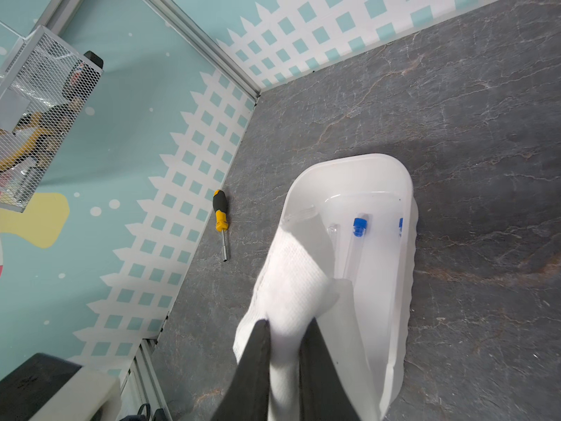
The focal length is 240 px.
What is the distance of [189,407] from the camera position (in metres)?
0.421

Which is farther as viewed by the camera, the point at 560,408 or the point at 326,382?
the point at 560,408

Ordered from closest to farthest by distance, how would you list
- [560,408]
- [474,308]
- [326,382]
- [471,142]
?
1. [326,382]
2. [560,408]
3. [474,308]
4. [471,142]

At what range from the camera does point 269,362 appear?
7.7 cm

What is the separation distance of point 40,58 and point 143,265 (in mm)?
434

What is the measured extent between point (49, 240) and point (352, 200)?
60.6 centimetres

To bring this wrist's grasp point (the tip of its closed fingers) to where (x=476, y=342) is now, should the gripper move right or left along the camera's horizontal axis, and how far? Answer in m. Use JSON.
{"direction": "right", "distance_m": 0.168}

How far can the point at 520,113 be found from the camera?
0.779 feet

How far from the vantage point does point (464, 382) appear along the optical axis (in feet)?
0.660

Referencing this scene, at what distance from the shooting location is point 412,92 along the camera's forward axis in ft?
1.092

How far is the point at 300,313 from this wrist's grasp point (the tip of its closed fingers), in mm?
26

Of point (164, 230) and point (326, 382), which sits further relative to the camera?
point (164, 230)

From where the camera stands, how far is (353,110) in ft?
1.315

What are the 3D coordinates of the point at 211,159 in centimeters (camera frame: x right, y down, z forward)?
(-20.6, -14.3, 69.8)

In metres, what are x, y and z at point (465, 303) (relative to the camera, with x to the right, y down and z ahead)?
(0.170, 0.080, 0.217)

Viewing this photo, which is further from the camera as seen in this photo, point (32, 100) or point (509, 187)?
point (32, 100)

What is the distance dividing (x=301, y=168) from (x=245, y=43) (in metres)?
0.383

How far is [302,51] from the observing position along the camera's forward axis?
544mm

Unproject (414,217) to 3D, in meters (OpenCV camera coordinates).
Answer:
(0.138, 0.006, 0.241)

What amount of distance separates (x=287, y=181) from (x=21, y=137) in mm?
417

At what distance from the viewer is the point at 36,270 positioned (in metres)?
0.486

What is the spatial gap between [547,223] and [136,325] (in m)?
0.785

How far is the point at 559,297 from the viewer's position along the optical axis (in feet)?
0.595

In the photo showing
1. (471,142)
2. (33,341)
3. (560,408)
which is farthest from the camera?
(33,341)

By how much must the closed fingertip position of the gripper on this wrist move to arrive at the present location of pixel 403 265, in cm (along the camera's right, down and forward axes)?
(10.6, -0.4, 10.9)

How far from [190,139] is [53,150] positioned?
0.313 meters

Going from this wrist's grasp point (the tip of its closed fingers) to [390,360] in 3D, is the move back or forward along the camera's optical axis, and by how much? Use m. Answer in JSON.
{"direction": "forward", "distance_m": 0.093}
